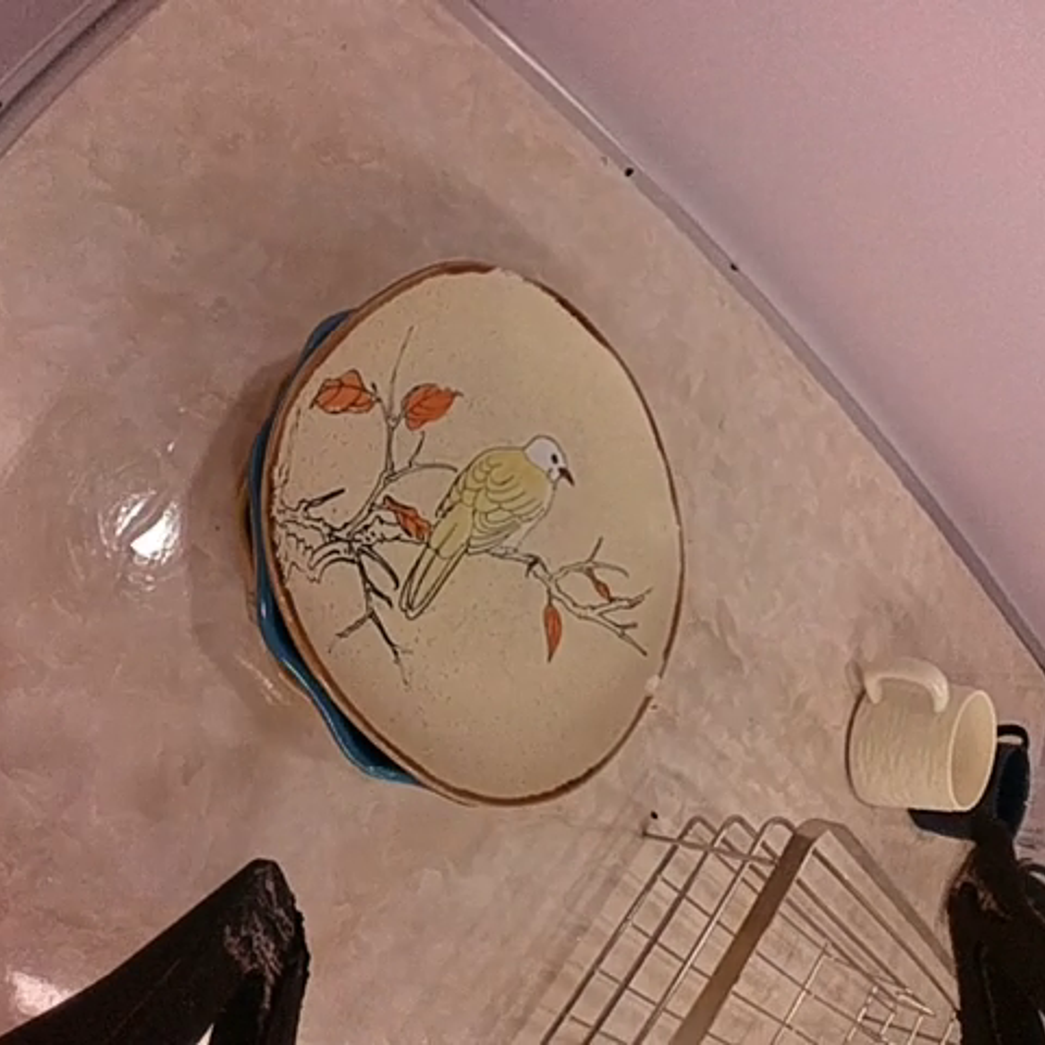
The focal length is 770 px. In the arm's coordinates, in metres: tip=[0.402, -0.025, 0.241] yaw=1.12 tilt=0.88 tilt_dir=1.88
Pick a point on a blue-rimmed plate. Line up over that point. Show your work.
Blue-rimmed plate: at (292, 665)
Going straight down, the gripper lands at: (221, 708)
Error right in the image ~ 0.005 m
Error up in the image ~ 0.024 m
Image right, in the arm's axes = (cos(yaw), sin(yaw)) = (cos(1.12), sin(1.12)) = (0.436, 0.900)
Image up, in the arm's axes = (-sin(yaw), cos(yaw)) = (-0.900, 0.436)
Move = error right * image right + error up * image up = 0.005 * (0.436, 0.900) + 0.024 * (-0.900, 0.436) = (-0.019, 0.015) m
Goal = tip + move = (0.402, -0.025) + (-0.019, 0.015) = (0.383, -0.010) m
Distance to move = sqrt((-0.019)**2 + 0.015**2) = 0.024 m
Lined up before the move (within 0.02 m)? 0.024 >= 0.02, so no
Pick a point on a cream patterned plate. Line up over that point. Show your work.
Cream patterned plate: at (482, 534)
Going straight down, the gripper lands at: (221, 708)
Error right in the image ~ 0.083 m
Error up in the image ~ 0.067 m
Image right, in the arm's axes = (cos(yaw), sin(yaw)) = (cos(1.12), sin(1.12)) = (0.436, 0.900)
Image up, in the arm's axes = (-sin(yaw), cos(yaw)) = (-0.900, 0.436)
Move = error right * image right + error up * image up = 0.083 * (0.436, 0.900) + 0.067 * (-0.900, 0.436) = (-0.024, 0.104) m
Goal = tip + move = (0.402, -0.025) + (-0.024, 0.104) = (0.378, 0.079) m
Distance to move = sqrt((-0.024)**2 + 0.104**2) = 0.107 m
Lined up before the move (within 0.02 m)? 0.107 >= 0.02, so no
